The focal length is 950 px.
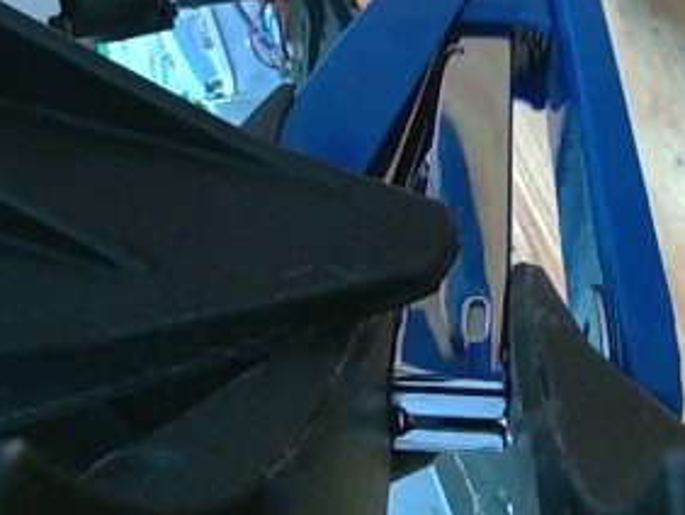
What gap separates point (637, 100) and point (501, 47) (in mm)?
70

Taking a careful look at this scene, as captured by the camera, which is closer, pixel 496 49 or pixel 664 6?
pixel 496 49

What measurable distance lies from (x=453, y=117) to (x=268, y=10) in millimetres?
509

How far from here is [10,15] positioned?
0.443 ft

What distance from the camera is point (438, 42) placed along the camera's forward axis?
179 mm

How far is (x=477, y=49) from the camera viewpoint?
18.3 centimetres

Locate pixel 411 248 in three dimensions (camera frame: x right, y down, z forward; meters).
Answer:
(0.009, -0.001, 0.120)

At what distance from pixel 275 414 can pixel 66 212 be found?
4.5cm

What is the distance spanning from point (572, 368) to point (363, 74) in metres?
0.090

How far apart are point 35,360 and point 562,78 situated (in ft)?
0.377

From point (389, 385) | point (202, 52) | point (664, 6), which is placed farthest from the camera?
point (202, 52)

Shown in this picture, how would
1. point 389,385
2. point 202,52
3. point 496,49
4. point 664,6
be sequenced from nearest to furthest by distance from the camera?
point 389,385 < point 496,49 < point 664,6 < point 202,52

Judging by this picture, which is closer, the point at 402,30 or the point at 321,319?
the point at 321,319

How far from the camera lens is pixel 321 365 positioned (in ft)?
0.339

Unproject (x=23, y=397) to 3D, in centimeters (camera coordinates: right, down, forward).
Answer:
(-3.4, 1.5, 11.0)

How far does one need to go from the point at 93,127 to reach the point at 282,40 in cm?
48.4

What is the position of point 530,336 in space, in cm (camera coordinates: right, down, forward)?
(2.2, 0.9, 11.1)

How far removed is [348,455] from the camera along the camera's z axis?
79mm

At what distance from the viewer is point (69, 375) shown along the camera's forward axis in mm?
110

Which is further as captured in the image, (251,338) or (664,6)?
(664,6)

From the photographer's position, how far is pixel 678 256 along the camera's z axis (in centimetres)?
23.5

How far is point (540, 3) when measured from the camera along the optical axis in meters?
0.192

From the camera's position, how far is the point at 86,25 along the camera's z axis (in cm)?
54.8
